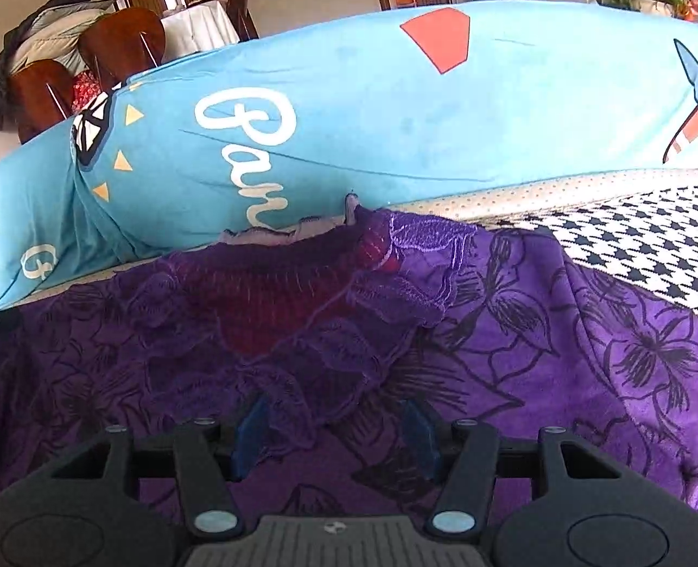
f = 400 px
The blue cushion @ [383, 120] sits 30.7 centimeters from the camera.
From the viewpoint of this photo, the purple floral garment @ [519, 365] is 19.1 centimeters away.
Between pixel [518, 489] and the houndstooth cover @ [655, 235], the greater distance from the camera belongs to the houndstooth cover @ [655, 235].
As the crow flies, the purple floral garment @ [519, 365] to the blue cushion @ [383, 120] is 21.6 centimeters.
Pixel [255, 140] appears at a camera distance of 31.4 centimeters.
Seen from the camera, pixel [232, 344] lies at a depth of 24.2 centimeters.
